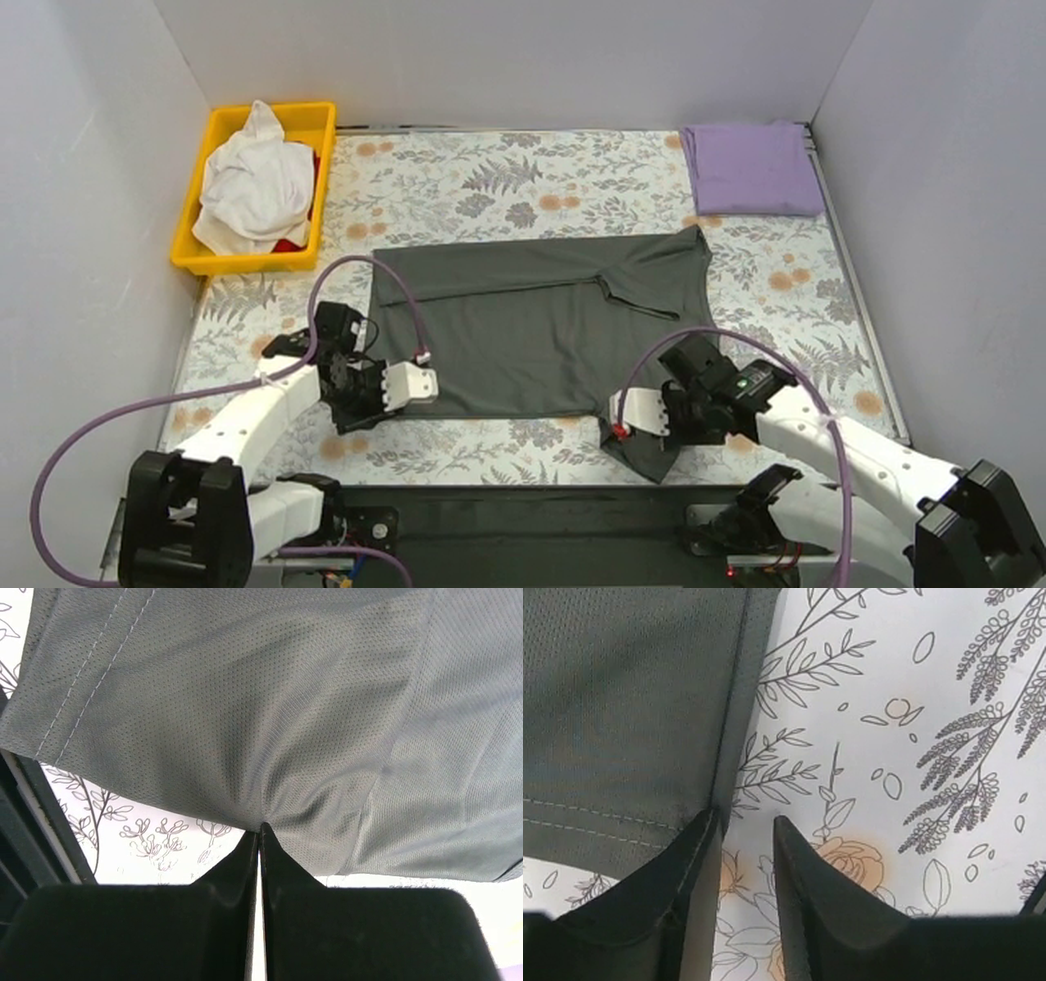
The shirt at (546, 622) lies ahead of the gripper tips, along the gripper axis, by 2.1 cm.
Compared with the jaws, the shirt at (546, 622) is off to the left.
